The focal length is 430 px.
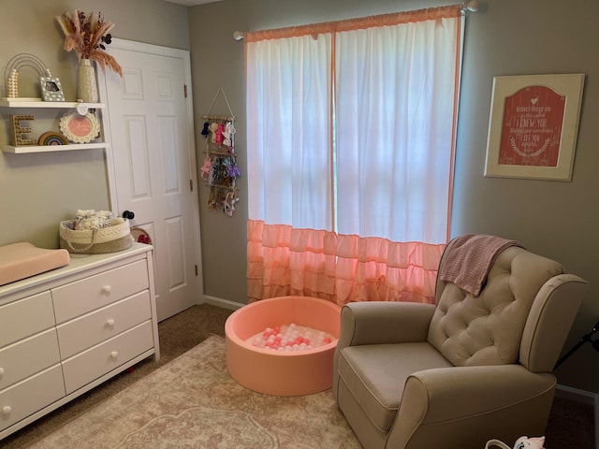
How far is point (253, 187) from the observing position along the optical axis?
3.22m

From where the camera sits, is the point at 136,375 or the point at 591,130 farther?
the point at 136,375

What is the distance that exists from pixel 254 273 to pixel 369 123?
1.43m

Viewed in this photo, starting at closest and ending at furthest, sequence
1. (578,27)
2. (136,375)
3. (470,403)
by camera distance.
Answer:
(470,403) → (578,27) → (136,375)

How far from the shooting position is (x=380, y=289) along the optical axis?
9.45 feet

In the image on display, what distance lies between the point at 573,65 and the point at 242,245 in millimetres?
2499

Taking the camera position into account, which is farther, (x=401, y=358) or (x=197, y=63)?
(x=197, y=63)

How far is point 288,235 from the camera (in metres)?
3.16

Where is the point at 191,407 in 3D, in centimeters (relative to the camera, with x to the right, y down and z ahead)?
(-61, 104, 245)

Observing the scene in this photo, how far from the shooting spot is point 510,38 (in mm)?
2311

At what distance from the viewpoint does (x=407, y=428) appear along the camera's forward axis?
5.59ft

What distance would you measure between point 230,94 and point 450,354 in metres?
2.38

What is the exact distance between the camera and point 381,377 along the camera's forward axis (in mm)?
1976

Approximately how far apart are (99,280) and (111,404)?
0.71 metres

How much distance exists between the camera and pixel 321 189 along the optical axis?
2.95 m

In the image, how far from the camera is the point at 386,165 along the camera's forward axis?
2715 mm

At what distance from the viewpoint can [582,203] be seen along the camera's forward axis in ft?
7.51

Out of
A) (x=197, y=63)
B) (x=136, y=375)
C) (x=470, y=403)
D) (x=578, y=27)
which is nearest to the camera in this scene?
(x=470, y=403)

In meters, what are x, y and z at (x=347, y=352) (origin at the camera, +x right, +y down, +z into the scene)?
(0.25, 0.66, 2.23)

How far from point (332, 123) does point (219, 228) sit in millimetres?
1403

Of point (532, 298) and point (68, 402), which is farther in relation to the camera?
point (68, 402)

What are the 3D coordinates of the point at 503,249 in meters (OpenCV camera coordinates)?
(1.00, 0.12, 2.12)

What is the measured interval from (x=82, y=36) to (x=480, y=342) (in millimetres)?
2802
